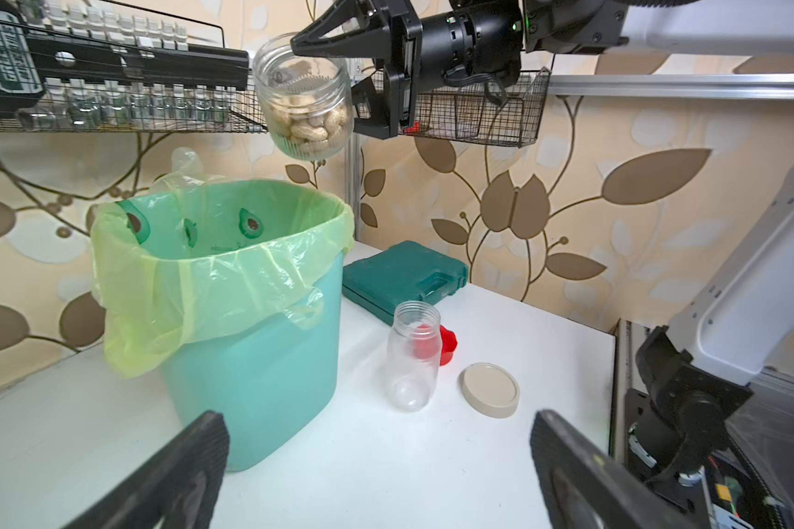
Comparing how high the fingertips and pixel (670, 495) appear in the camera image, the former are higher.
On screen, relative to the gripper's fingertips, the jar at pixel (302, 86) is higher.
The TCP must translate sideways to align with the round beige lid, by 16 cm to the right.
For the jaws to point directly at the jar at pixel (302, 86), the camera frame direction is up.
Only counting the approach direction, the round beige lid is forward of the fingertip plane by 25 cm.
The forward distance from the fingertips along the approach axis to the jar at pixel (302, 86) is 24 cm.
